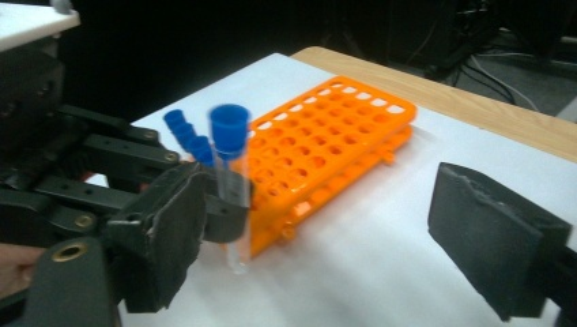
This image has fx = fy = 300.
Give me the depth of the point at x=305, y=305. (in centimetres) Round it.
23 centimetres
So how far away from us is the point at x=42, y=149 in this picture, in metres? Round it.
0.14 metres
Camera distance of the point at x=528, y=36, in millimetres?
1418 millimetres
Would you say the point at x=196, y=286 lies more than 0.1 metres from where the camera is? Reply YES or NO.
YES
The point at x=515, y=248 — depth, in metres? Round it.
0.06 metres
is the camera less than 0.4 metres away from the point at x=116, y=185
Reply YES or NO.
YES
